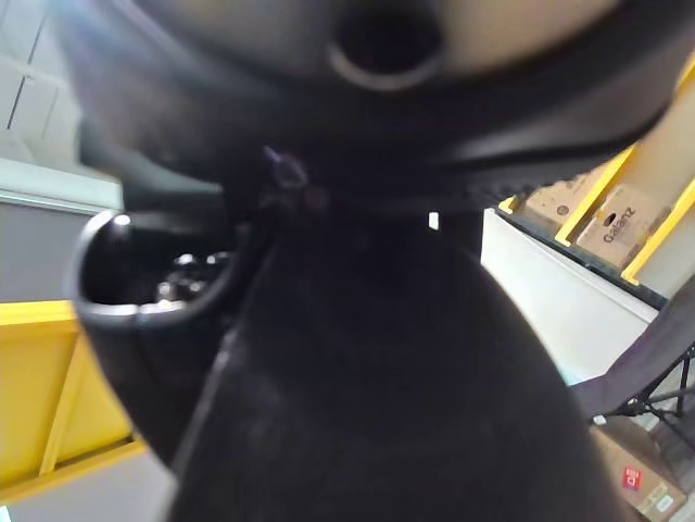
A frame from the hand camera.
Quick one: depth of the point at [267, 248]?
58 millimetres.
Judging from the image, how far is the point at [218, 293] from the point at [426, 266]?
37 millimetres.
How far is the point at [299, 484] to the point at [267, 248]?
36 millimetres.
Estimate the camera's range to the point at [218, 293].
54 millimetres.
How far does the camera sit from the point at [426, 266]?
60 millimetres.
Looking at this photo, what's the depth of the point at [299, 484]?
42 millimetres.
